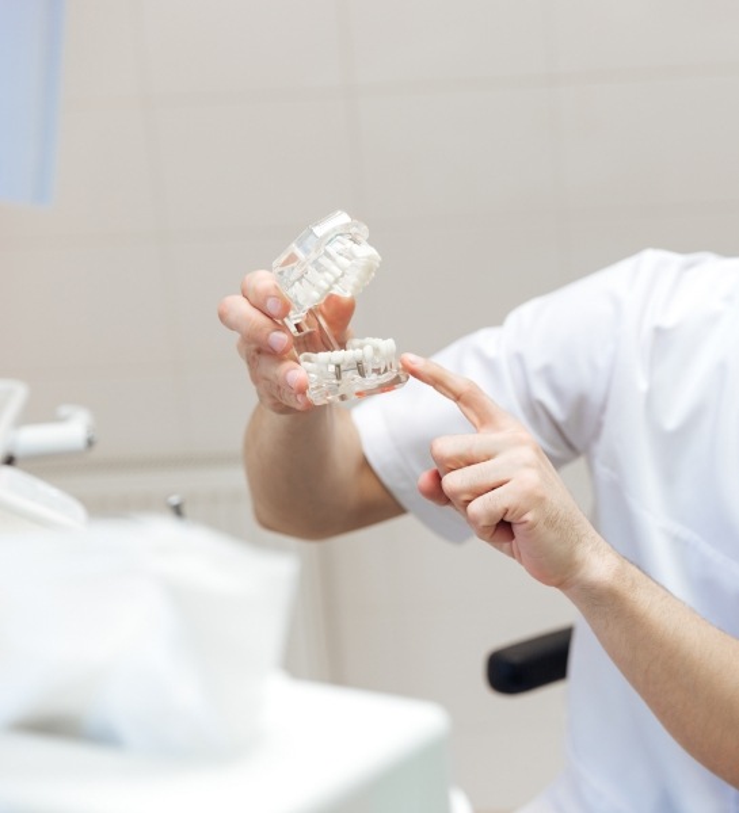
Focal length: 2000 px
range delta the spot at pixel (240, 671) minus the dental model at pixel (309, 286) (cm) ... -51
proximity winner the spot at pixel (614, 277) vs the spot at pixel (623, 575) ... spot at pixel (623, 575)
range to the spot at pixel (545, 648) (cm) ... 166
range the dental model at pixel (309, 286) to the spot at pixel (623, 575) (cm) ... 30
